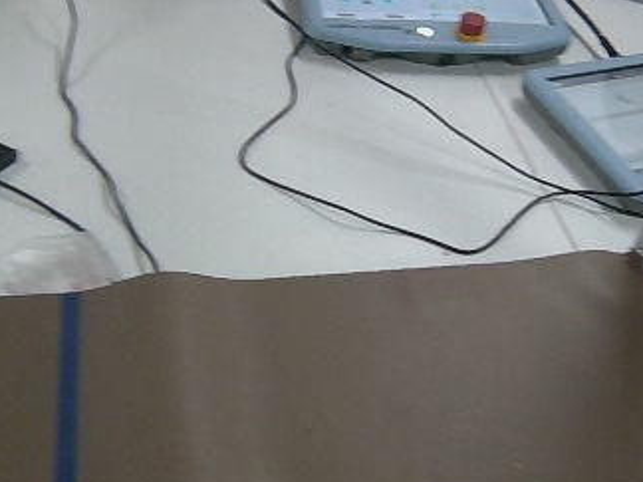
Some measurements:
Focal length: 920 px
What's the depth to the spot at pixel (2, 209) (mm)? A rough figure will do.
In camera coordinates, the spot at pixel (2, 209) has a depth of 752 mm.
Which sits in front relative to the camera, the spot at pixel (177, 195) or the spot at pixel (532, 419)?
Comparing how far the spot at pixel (177, 195) and the spot at pixel (532, 419) are from the camera, the nearer is the spot at pixel (532, 419).
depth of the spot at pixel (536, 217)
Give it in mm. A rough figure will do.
The depth of the spot at pixel (536, 217) is 814 mm.
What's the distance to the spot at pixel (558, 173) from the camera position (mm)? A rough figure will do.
The estimated depth of the spot at pixel (558, 173) from the camera is 864 mm.
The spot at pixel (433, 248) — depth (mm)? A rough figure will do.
The spot at pixel (433, 248) is at a depth of 774 mm.
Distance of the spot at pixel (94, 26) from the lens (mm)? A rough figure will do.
The estimated depth of the spot at pixel (94, 26) from the camera is 961 mm.
